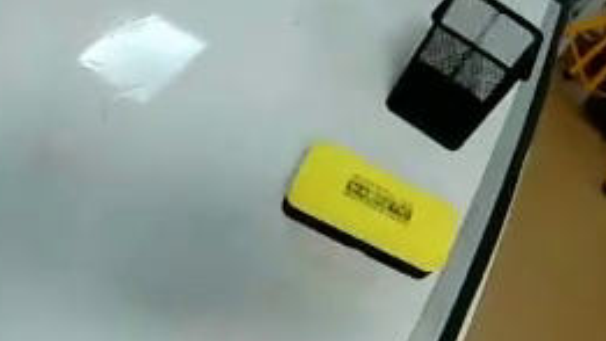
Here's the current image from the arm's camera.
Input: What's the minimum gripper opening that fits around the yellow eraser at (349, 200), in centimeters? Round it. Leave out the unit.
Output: 5
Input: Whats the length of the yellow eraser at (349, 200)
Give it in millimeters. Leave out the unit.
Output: 111
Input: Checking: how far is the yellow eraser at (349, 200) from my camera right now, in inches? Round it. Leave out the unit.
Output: 12
